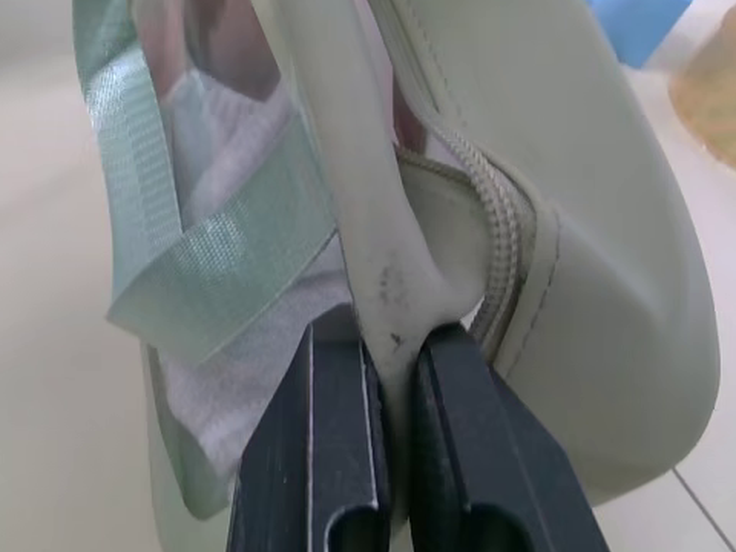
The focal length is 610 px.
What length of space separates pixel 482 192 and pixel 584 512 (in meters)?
0.047

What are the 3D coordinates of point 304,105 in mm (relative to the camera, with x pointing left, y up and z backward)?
(9, 23, -82)

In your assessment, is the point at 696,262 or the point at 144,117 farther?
the point at 144,117

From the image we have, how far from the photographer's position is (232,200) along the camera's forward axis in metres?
0.120

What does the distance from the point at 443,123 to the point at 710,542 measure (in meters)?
0.222

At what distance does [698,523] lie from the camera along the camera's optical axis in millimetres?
244

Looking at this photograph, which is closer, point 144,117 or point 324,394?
point 324,394

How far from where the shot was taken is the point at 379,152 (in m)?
0.080

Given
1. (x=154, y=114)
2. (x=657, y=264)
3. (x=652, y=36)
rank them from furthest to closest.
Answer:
1. (x=652, y=36)
2. (x=154, y=114)
3. (x=657, y=264)

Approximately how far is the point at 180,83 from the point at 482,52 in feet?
0.288

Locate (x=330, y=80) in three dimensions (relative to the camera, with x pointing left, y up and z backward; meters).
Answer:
(0.005, 0.026, -0.081)

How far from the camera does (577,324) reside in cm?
9.4

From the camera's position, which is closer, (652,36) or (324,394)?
(324,394)

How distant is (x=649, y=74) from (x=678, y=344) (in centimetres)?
36.9

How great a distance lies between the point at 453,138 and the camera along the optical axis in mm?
100

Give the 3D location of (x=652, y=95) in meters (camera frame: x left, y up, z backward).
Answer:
(-0.180, 0.114, -0.401)

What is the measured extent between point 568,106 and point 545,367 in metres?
0.054

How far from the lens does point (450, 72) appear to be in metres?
0.117

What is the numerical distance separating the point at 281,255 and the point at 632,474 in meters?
0.072

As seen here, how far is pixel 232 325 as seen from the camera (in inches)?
4.94

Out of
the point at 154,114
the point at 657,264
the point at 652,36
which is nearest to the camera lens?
the point at 657,264

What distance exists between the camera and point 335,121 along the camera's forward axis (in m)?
0.080

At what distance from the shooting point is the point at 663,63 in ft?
1.389
